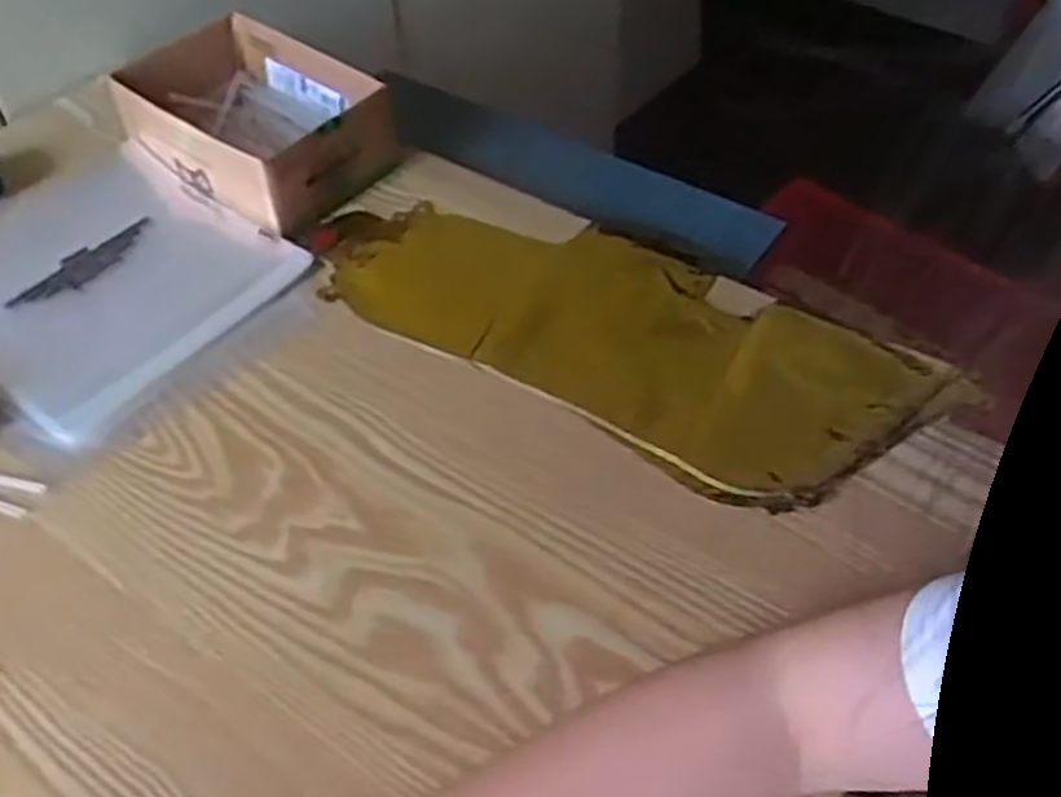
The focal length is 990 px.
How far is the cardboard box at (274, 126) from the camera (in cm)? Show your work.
Edges: (148, 53), (370, 186)
Physical span ≈ 20.3 cm
Span in the image = √((370 − 148)² + (186 − 53)²) = 259 px
Distance = focal length × physical span ÷ span in the image = 990 × 20.3 ÷ 259 = 77.6 cm
